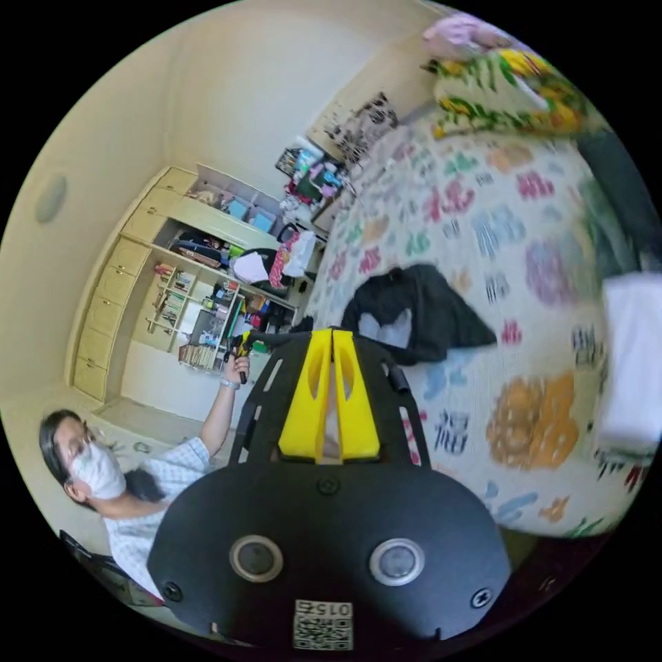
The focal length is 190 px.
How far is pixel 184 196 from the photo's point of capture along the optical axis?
1.73 metres

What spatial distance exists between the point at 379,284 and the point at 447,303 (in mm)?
283

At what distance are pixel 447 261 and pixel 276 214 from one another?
2864 millimetres

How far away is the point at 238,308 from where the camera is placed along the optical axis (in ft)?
7.61

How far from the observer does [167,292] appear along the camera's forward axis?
2.08 metres

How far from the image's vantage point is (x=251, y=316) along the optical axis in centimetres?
268.4

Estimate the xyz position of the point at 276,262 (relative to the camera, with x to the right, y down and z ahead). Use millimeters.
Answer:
(-553, -722, 1810)

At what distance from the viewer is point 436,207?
522 mm

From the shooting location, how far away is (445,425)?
1.115ft

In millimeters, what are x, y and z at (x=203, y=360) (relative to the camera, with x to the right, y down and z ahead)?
(-1566, 321, 2057)

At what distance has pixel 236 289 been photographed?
228.1cm

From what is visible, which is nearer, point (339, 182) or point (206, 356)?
point (339, 182)

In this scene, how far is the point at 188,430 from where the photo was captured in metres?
1.87

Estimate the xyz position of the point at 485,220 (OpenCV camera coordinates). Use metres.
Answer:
(0.413, -0.305, 0.363)

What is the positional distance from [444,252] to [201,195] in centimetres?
309.1

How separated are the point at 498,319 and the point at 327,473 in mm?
437

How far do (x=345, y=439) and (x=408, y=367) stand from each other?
1.476 ft

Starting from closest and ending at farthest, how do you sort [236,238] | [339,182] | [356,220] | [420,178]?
[420,178]
[356,220]
[339,182]
[236,238]

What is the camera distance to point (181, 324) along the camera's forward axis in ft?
7.36

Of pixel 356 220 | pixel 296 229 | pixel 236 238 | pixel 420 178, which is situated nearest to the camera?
pixel 420 178

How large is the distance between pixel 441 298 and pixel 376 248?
44.0 cm

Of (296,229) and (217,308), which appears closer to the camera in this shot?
(296,229)
